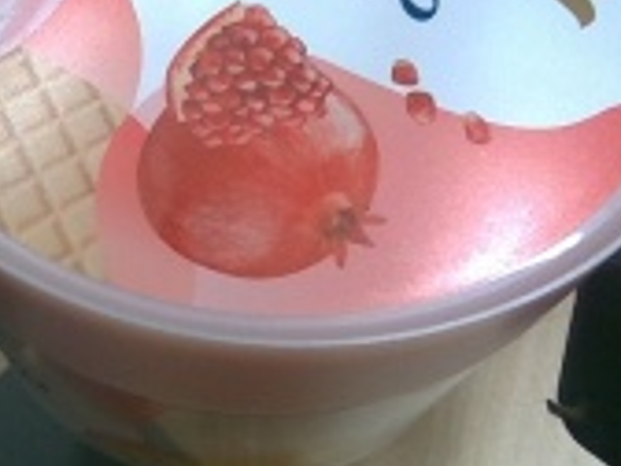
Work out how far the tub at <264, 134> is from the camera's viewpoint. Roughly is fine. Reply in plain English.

In camera coordinates, the tub at <264, 134> has a depth of 7 cm.

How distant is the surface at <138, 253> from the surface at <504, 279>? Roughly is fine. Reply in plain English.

Going straight from the surface at <504, 279> to the surface at <138, 253> covers 3 cm.

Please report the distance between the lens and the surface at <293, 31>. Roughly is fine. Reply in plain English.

Seen from the camera, the surface at <293, 31> lies at a depth of 7 cm.

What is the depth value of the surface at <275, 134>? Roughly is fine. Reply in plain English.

The estimated depth of the surface at <275, 134> from the camera is 7 cm.

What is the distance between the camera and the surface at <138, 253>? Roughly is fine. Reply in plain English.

The camera is separated from the surface at <138, 253> by 6 cm.

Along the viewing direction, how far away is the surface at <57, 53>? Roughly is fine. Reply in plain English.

The distance from the camera to the surface at <57, 53> is 7 cm.

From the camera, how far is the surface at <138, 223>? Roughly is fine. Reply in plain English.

The distance from the camera to the surface at <138, 223> is 6 cm.

